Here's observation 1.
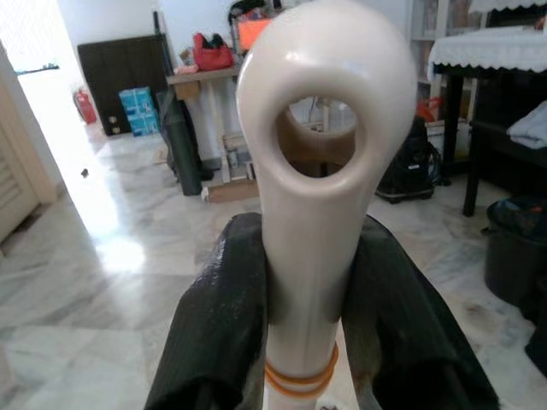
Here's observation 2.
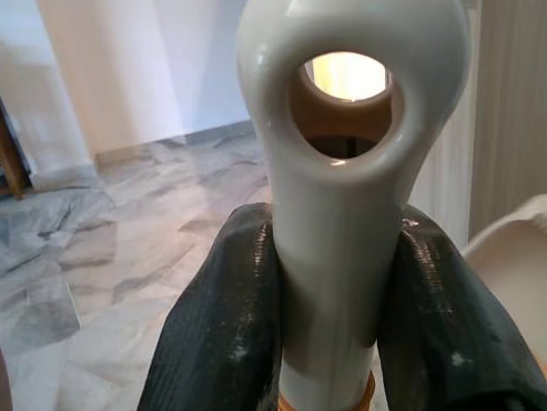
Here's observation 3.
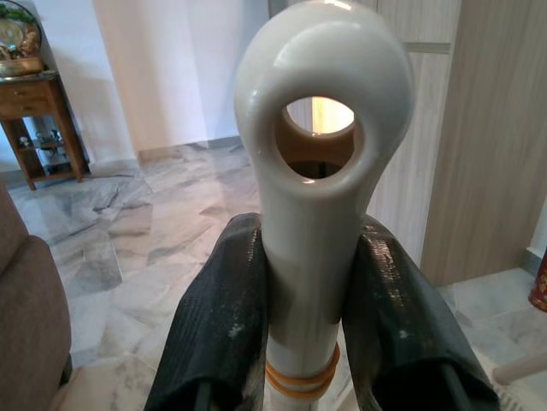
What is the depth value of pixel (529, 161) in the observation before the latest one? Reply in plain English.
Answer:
It's about 1.004 metres away.
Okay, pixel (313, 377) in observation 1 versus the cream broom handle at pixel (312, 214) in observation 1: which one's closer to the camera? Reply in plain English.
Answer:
Pretty sure it's the cream broom handle at pixel (312, 214) in observation 1.
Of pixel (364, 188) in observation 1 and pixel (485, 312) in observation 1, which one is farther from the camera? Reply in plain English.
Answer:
Pixel (485, 312) in observation 1 is deeper.
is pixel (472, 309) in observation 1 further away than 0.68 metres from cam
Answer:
Yes
